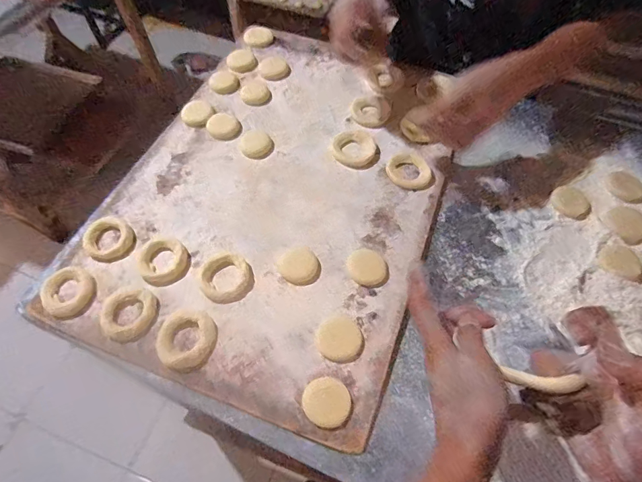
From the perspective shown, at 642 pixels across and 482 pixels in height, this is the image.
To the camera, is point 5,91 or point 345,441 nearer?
point 345,441

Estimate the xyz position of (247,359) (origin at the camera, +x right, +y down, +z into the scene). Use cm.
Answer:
(-8.3, 13.4, 44.2)

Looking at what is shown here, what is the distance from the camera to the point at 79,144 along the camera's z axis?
1670 mm

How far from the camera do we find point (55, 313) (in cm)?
46.4

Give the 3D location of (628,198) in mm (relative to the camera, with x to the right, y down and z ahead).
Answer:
(447, -62, 569)

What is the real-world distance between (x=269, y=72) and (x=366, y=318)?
459 mm

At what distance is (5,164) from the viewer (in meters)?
1.412

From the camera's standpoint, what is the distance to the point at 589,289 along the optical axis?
19.40 inches

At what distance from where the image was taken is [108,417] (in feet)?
4.433

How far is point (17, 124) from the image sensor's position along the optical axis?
1.474 m

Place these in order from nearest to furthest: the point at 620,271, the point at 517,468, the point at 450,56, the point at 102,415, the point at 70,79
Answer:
1. the point at 517,468
2. the point at 620,271
3. the point at 450,56
4. the point at 102,415
5. the point at 70,79

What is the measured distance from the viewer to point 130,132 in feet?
6.008

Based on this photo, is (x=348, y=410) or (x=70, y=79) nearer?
(x=348, y=410)

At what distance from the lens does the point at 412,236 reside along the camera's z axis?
523mm

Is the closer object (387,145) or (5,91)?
(387,145)

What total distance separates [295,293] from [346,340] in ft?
0.283

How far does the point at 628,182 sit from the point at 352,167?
409 mm

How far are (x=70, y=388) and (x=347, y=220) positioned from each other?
4.513 feet

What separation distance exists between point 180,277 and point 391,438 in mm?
306

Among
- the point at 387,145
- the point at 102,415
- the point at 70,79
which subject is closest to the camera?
the point at 387,145

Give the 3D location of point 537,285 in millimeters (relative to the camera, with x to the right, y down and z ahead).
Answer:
(275, 56, 499)

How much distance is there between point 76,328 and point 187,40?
2455 mm

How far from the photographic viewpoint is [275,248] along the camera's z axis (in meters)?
0.512
